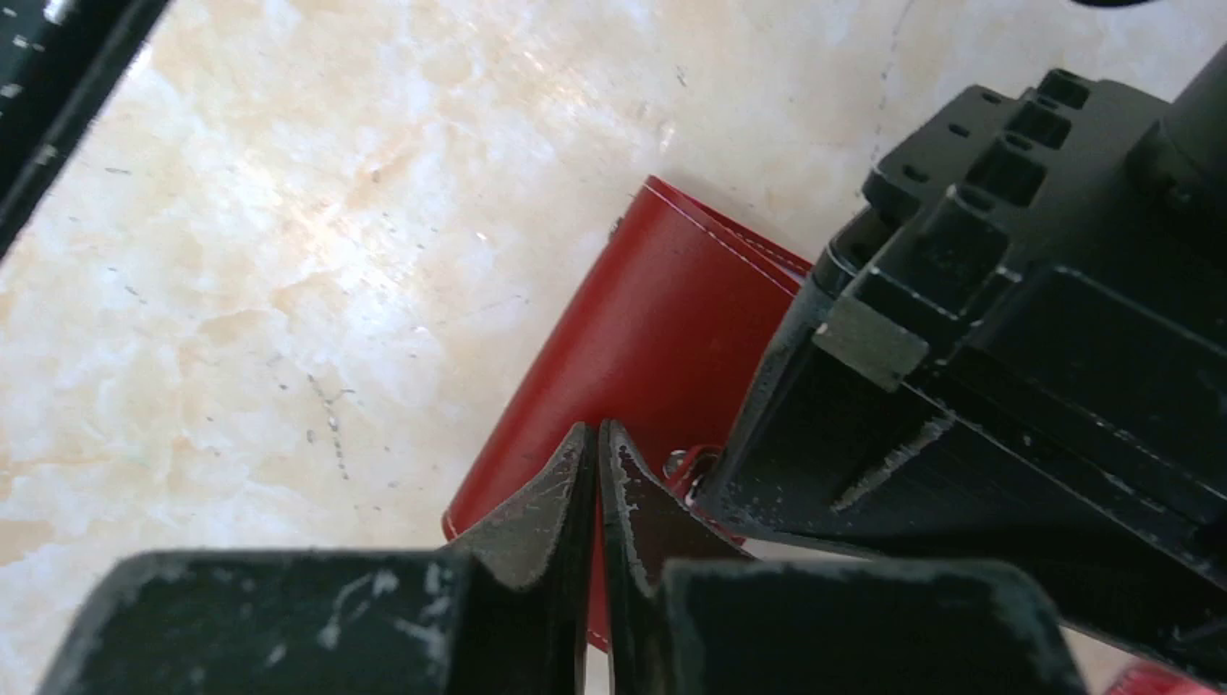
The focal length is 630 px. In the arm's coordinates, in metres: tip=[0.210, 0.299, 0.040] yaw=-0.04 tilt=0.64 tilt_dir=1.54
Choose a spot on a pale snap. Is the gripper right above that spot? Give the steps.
Pale snap: at (676, 466)
Where the gripper would land: (599, 401)
Offset right in the picture ≈ 0.018 m
Offset up in the picture ≈ -0.007 m
Picture right, in the arm's axes = (cos(yaw), sin(yaw)) = (cos(-0.04), sin(-0.04)) = (0.999, -0.040)
Picture up, in the arm's axes = (-sin(yaw), cos(yaw)) = (0.040, 0.999)
Move = offset right · picture right + offset up · picture up = 0.018 · (0.999, -0.040) + (-0.007) · (0.040, 0.999) = (0.018, -0.008) m
Goal = tip + move = (0.210, 0.299) + (0.018, -0.008) = (0.228, 0.291) m
Distance to move = √(0.018² + (-0.008)²) = 0.01970 m
Lined up (within 0.02 m)? 0.01970 < 0.02, so yes
